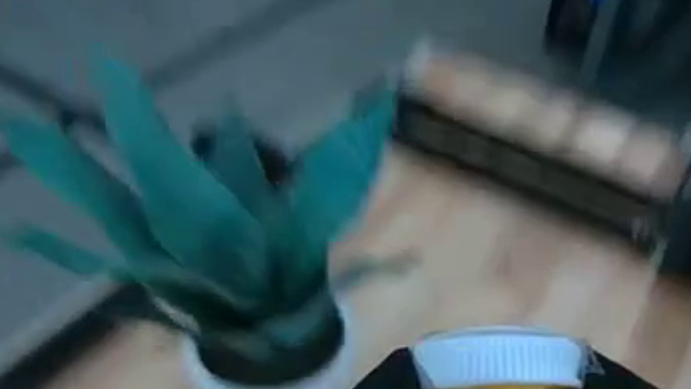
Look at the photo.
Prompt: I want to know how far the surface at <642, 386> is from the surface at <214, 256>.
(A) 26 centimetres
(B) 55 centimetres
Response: A

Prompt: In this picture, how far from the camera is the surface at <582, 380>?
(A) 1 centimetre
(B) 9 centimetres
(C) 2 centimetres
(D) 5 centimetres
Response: B

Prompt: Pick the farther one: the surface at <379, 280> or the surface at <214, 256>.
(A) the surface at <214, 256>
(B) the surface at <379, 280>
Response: B

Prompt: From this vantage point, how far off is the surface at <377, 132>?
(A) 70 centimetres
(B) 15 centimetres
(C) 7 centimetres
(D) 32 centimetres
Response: D

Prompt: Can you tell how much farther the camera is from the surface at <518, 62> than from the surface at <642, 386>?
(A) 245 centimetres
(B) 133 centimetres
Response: A

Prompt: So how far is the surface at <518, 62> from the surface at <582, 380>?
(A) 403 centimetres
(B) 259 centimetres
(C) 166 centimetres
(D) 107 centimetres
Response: B

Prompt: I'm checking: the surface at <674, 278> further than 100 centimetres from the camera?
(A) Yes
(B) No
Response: B

